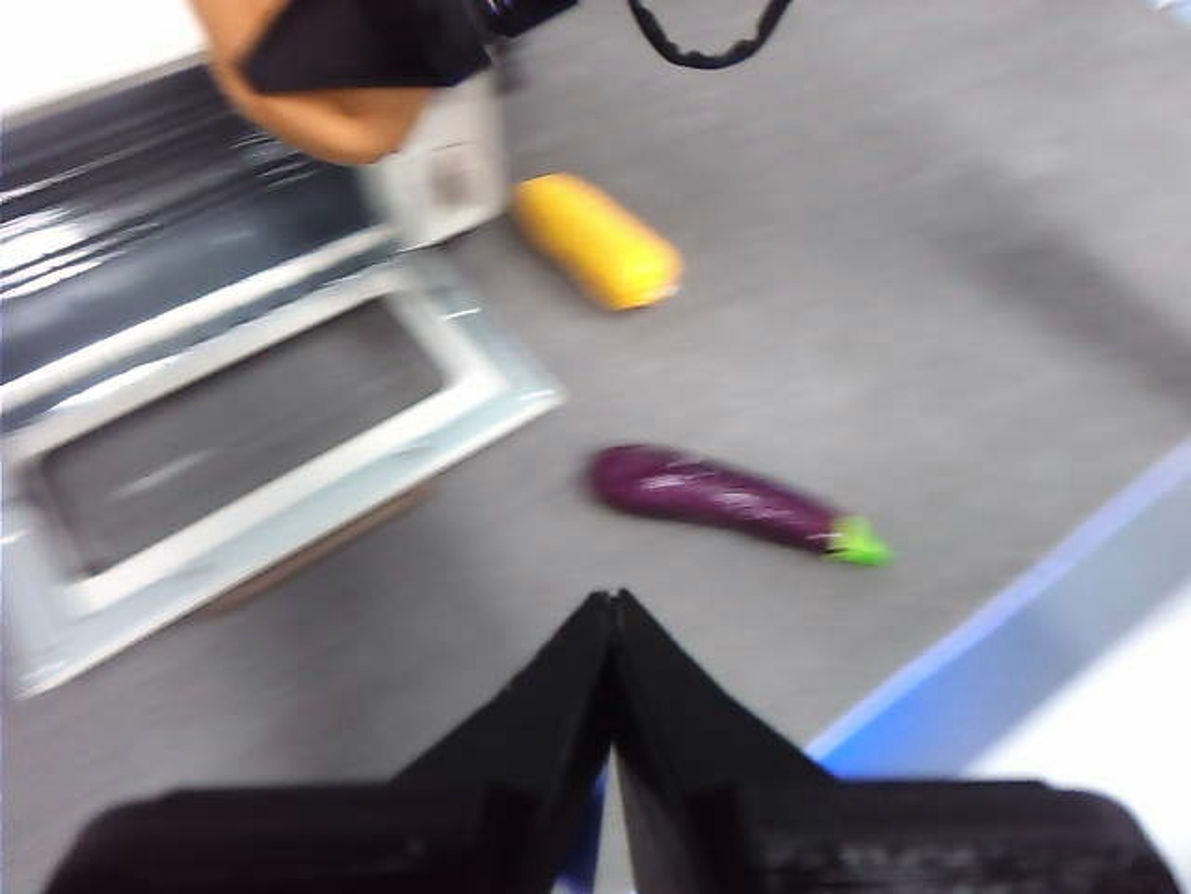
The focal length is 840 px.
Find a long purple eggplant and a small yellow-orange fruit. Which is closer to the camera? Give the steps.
Long purple eggplant: at (726, 503), depth ≈ 46.8 cm
Small yellow-orange fruit: at (596, 239), depth ≈ 56.0 cm
Comparison: 46.8 < 56.0
Closer: long purple eggplant
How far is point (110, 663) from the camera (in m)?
0.438
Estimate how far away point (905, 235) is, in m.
0.621
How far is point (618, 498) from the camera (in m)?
0.474
